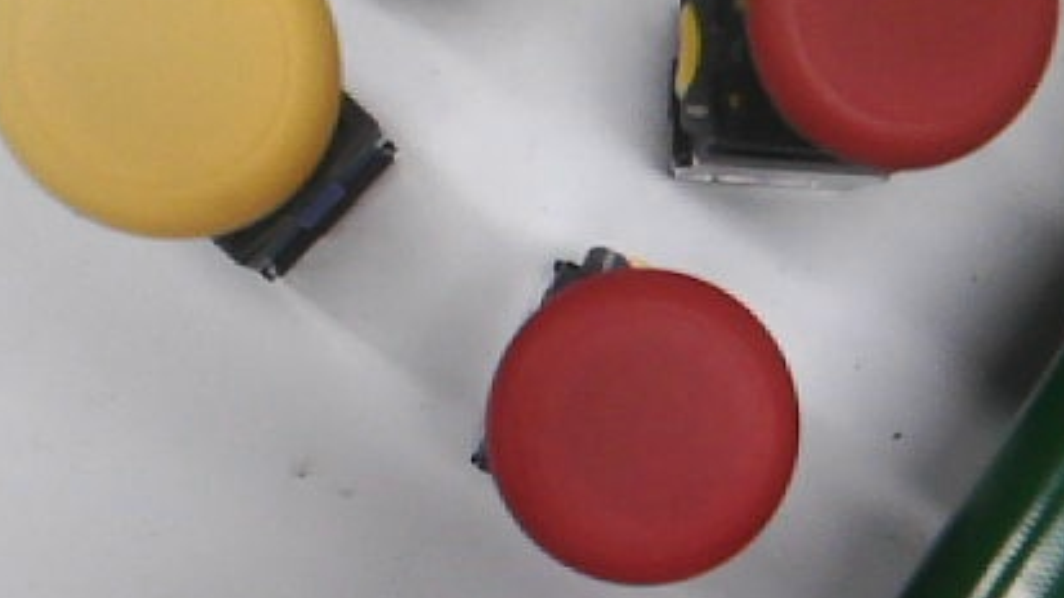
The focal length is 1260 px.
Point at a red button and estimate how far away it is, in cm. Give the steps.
Location: (642, 426)
Endpoints: (642, 269), (642, 583)
Span in the image = 583 - 269 = 314 px
Real span ~ 3.8 cm
Distance = focal length * real span / span in the image = 1260 * 3.8 / 314 = 15.2 cm
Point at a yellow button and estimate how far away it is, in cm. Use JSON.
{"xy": [163, 78], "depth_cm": 13.8}
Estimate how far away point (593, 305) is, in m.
0.15
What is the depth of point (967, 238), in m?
0.23
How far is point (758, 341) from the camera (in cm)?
15.2
